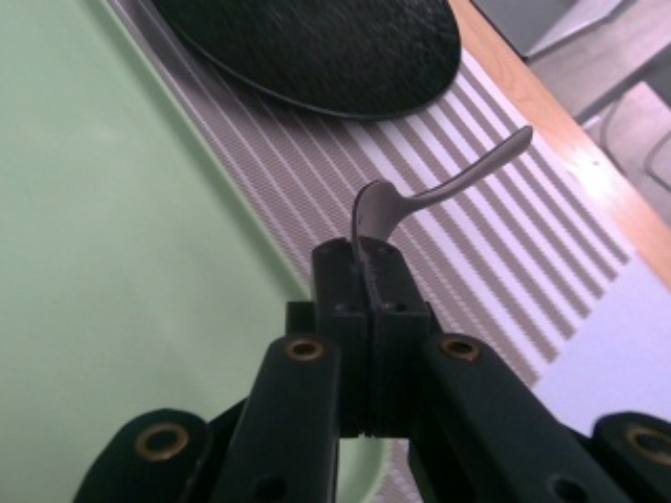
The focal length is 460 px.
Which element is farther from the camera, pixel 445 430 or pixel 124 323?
pixel 124 323

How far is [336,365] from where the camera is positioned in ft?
0.23

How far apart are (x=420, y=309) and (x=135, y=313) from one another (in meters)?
0.13

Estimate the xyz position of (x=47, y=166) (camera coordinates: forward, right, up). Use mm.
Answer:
(180, -119, 35)

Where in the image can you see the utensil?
(456, 179)

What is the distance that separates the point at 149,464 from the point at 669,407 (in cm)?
31.8

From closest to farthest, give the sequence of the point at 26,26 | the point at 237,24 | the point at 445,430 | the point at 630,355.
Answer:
the point at 445,430, the point at 26,26, the point at 237,24, the point at 630,355

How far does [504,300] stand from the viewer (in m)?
0.26

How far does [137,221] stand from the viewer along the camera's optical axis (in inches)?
7.31

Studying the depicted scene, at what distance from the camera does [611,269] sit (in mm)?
309

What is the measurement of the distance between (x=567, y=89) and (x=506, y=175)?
88.14 inches

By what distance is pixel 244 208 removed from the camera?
0.646ft

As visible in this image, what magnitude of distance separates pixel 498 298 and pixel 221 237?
15.4cm

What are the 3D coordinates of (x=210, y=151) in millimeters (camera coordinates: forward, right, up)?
(201, -56, 45)

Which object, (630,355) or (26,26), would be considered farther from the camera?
(630,355)

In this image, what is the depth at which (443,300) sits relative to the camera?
9.40 inches

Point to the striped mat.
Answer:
(487,260)

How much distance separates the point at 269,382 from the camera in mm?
66

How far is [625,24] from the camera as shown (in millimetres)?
2751
